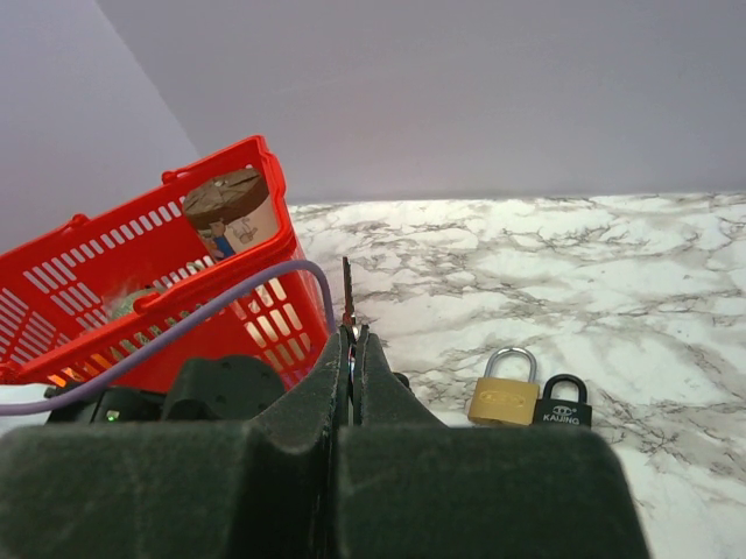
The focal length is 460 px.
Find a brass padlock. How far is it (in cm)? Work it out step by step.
Pixel: (504, 401)
Edge pixels: (478, 379), (538, 396)
Size in the image = sqrt((538 - 478)**2 + (396 - 379)**2) = 62 px
Real size ~ 6.4 cm
Distance = focal length * real size / size in the image = 460 * 6.4 / 62 = 47.5 cm
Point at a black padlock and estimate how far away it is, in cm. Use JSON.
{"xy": [563, 412], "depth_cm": 43.8}
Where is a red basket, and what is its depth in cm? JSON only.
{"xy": [112, 239], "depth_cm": 66.8}
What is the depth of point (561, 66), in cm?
59.1
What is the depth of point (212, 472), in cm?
3.2
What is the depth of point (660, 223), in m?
0.609
